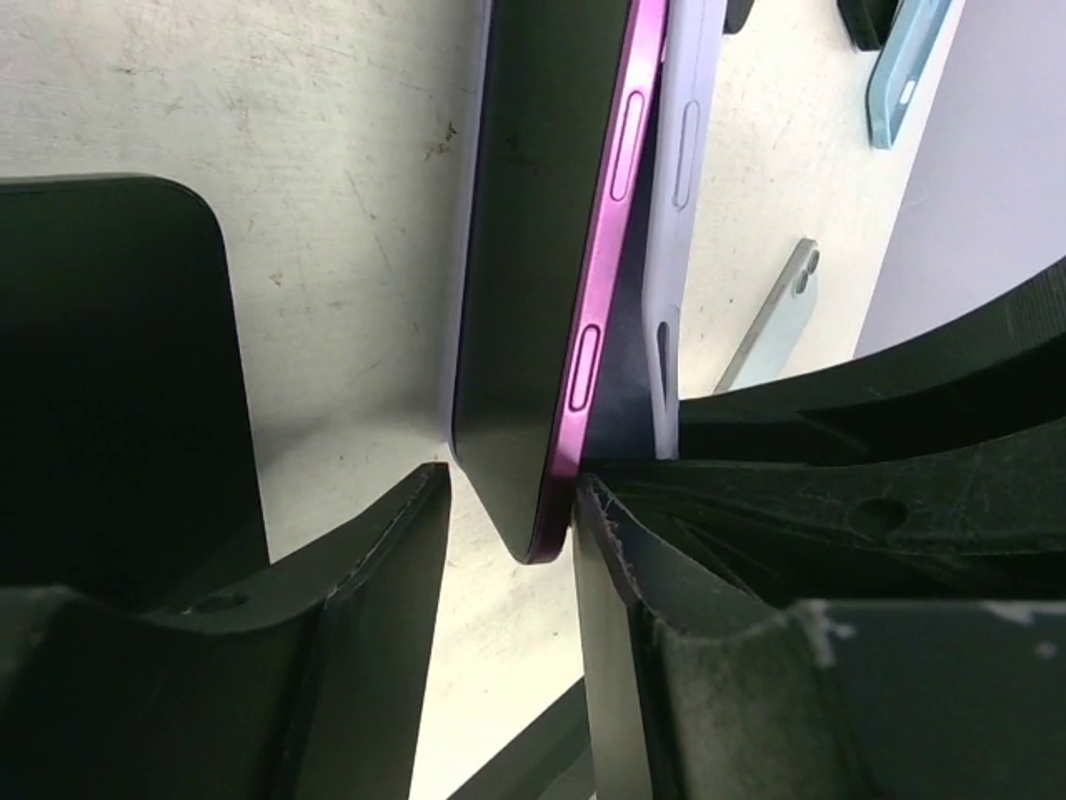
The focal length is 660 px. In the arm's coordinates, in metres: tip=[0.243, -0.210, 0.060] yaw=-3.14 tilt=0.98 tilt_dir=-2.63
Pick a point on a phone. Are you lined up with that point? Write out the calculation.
Phone: pixel (572, 67)
Spot straight below the gripper: (507, 482)
Offset right in the image: about 0.017 m
Offset up in the image: about 0.085 m
Image right, in the arm's axes = (cos(yaw), sin(yaw)) = (cos(-3.14), sin(-3.14)) = (-1.000, -0.002)
Image up, in the arm's axes = (-sin(yaw), cos(yaw)) = (0.002, -1.000)
Move = offset right * image right + offset up * image up = 0.017 * (-1.000, -0.002) + 0.085 * (0.002, -1.000) = (-0.017, -0.085) m
New position = tip + move = (0.243, -0.210) + (-0.017, -0.085) = (0.226, -0.295) m
Length of the move = sqrt((-0.017)^2 + (-0.085)^2) = 0.087 m
Lined up (within 0.02 m)? 0.087 >= 0.02, so no
